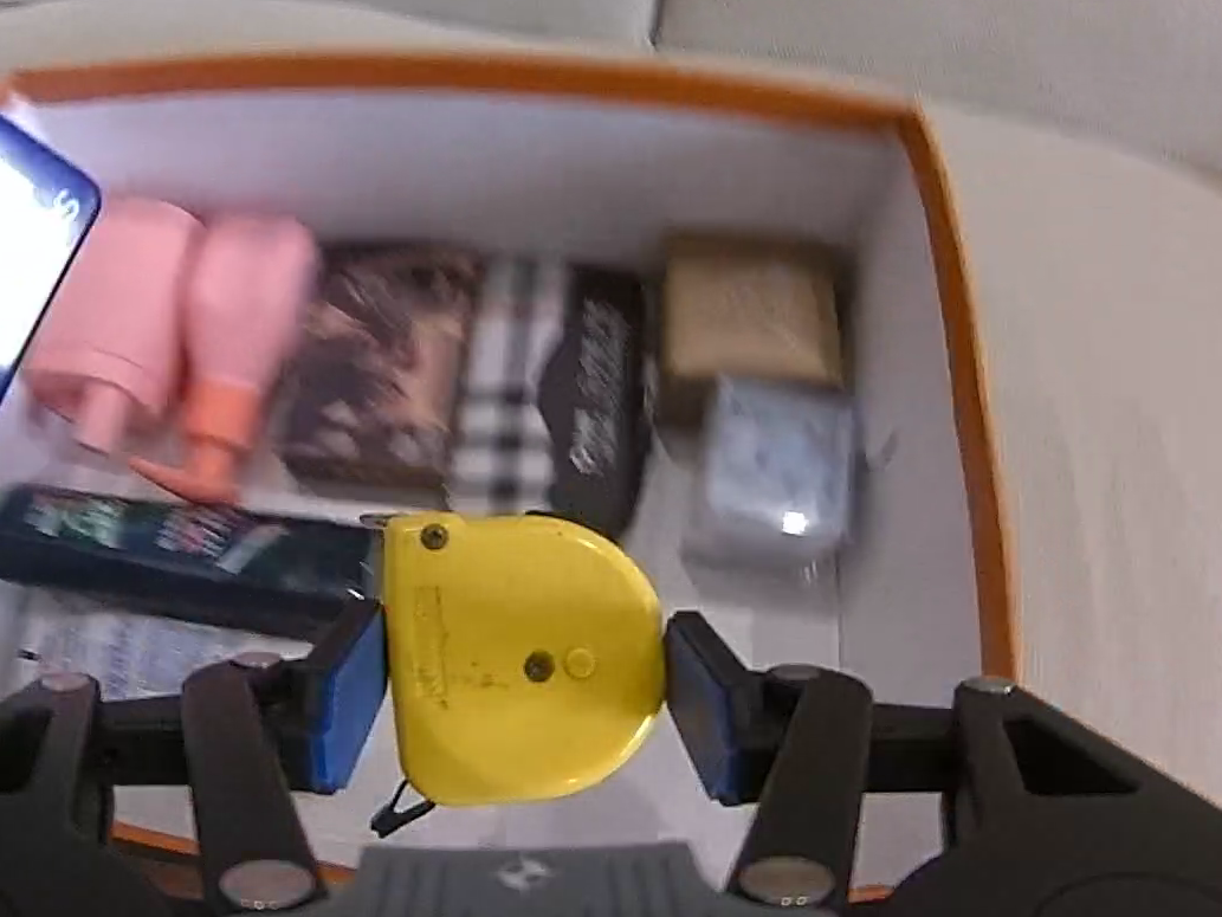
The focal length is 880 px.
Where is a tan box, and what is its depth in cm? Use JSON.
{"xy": [751, 305], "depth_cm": 31.6}
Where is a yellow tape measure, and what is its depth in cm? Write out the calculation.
Location: (519, 660)
Edge pixels: (513, 516), (538, 801)
Apparent size = √((538 - 513)² + (801 - 516)²) = 286 px
True size ≈ 4.3 cm
Distance from the camera = focal length · true size / apparent size = 880 · 4.3 / 286 = 13.2 cm
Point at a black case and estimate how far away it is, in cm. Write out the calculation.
Location: (603, 389)
Edge pixels: (464, 378), (646, 409)
Apparent size = √((646 - 464)² + (409 - 378)²) = 185 px
True size ≈ 6.9 cm
Distance from the camera = focal length · true size / apparent size = 880 · 6.9 / 185 = 32.8 cm
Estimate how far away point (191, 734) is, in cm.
8.0
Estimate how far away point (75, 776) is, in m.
0.067
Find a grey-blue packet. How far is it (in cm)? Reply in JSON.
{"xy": [782, 472], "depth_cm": 29.2}
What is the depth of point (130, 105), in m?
0.279
